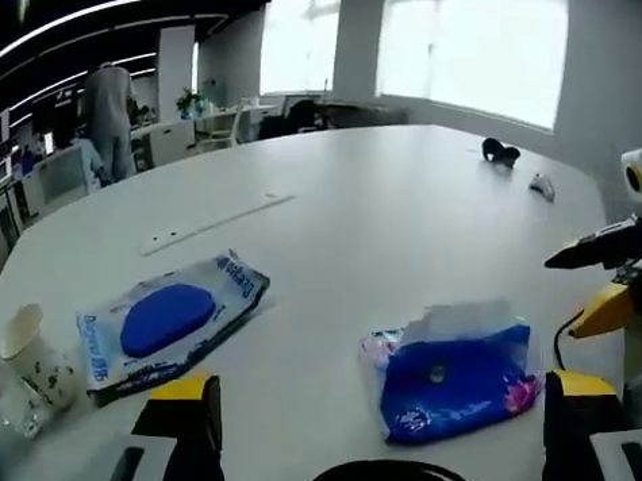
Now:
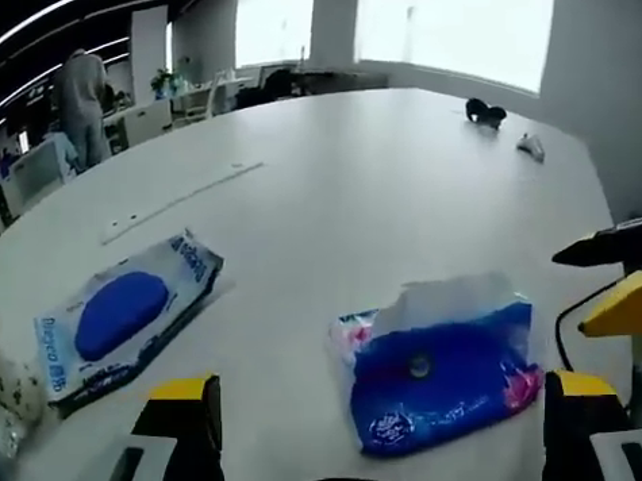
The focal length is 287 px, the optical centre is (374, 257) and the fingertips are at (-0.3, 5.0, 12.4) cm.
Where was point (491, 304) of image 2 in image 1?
[496, 325]
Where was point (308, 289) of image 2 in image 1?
[342, 309]
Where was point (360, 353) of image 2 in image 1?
[393, 356]
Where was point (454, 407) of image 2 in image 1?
[464, 408]
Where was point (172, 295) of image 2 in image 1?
[219, 306]
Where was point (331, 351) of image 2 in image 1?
[364, 359]
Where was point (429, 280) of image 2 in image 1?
[448, 304]
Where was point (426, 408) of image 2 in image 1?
[441, 407]
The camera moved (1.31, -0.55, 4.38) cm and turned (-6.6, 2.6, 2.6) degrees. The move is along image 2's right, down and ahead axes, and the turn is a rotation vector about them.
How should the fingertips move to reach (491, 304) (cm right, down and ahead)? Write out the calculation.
Match in image 1: (496, 325)
Lens distortion: too large to triangulate
Depth ≈ 17.8 cm
Right of the camera ≈ 7.8 cm
Down from the camera ≈ 3.1 cm
From the fingertips = (right, down, depth) − fingertips = (7.8, 3.1, 17.8) − (-0.3, 5.0, 12.4) = (8.1, -1.9, 5.4) cm
Between the fingers? no
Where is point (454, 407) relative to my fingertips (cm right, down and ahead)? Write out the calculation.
Match in image 1: (464, 408)
Lens distortion: too large to triangulate
Depth ≈ 14.9 cm
Right of the camera ≈ 4.8 cm
Down from the camera ≈ 8.9 cm
From the fingertips = (right, down, depth) − fingertips = (4.8, 8.9, 14.9) − (-0.3, 5.0, 12.4) = (5.1, 3.9, 2.5) cm
Between the fingers? no
